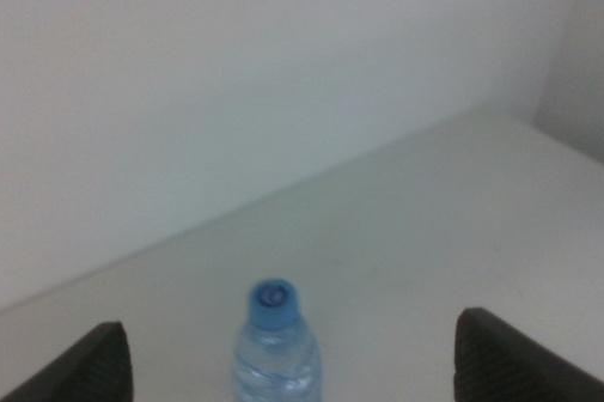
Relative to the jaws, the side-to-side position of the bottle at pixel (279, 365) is 0.5 cm to the left.
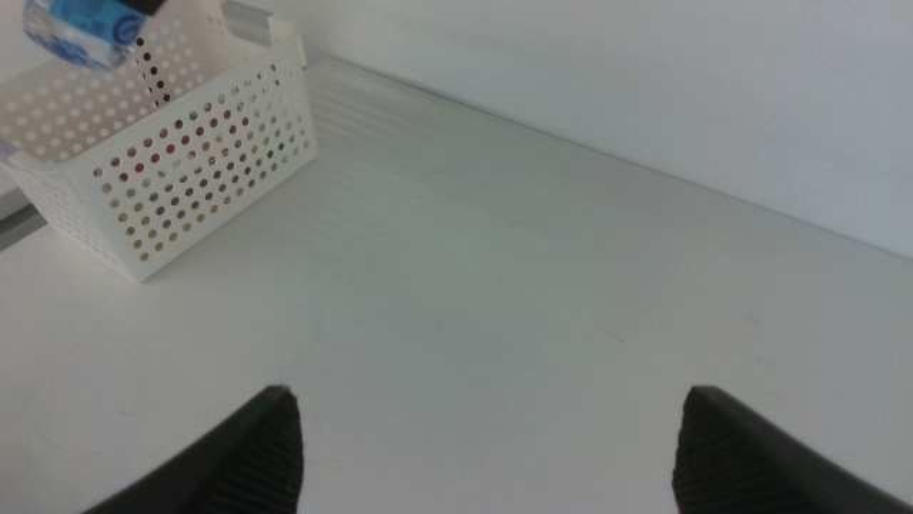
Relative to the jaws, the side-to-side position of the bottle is 24.5 cm to the left.
